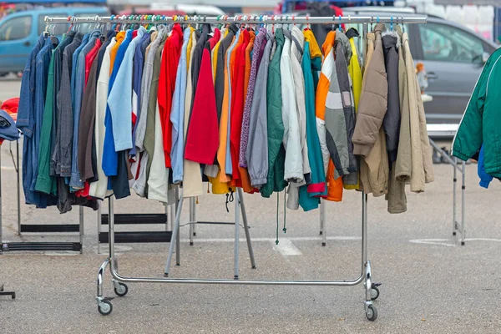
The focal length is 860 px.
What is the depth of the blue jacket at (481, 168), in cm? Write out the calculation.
Edges: (481, 146), (487, 188)
Actual span ≈ 27.8 cm
Apparent span = √((487 - 481)² + (188 - 146)²) = 42 px
Distance = focal length × actual span / apparent span = 860 × 27.8 / 42 = 569.2 cm
